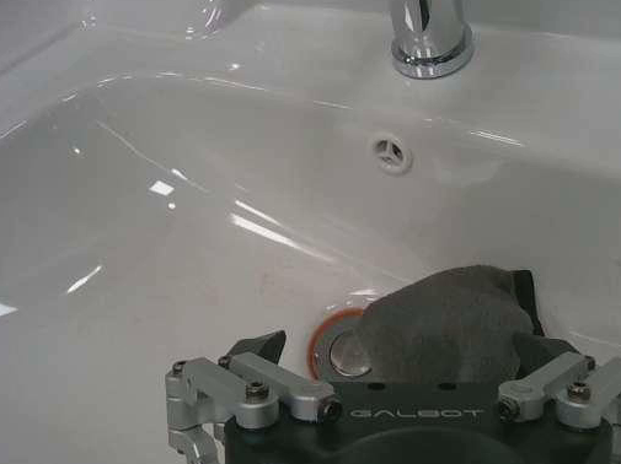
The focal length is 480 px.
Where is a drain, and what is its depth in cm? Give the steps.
Position in the image: (395, 158)
Endpoints: (374, 136), (405, 171)
Size in pixels = √((405 − 374)² + (171 − 136)²) = 47 px
True size ≈ 2.8 cm
Distance = focal length × true size / size in pixels = 480 × 2.8 / 47 = 28.6 cm
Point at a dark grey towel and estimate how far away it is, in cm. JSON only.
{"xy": [446, 328], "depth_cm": 25.6}
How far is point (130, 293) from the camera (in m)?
0.38
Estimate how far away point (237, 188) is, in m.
0.38
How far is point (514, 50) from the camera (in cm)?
28.4
